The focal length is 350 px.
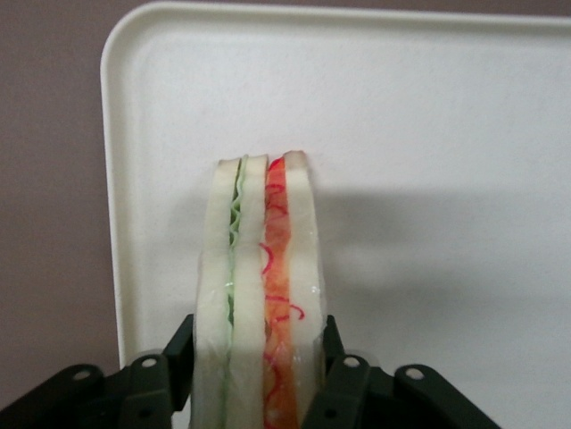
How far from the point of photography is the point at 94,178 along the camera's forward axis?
0.627 ft

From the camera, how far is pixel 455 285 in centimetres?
20.3

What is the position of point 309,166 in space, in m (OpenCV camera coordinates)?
(0.011, -0.028, 0.187)

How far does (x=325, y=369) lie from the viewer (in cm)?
12.3

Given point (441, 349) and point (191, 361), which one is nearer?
point (191, 361)

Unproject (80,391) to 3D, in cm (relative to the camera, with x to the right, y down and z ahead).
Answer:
(-6.0, 5.0, 9.9)

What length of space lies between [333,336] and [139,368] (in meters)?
0.069

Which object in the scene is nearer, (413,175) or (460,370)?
(413,175)

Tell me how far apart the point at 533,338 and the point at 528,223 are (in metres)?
0.073

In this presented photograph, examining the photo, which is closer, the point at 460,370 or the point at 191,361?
the point at 191,361

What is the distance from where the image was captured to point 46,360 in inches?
8.36

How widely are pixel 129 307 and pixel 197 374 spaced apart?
0.100 m

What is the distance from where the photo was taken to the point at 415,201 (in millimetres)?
192

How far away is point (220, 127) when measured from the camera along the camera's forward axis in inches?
7.17

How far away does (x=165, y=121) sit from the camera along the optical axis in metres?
0.181

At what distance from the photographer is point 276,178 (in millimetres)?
164

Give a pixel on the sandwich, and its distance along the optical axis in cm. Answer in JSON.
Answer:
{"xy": [264, 258], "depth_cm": 13.6}

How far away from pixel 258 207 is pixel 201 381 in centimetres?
7.1
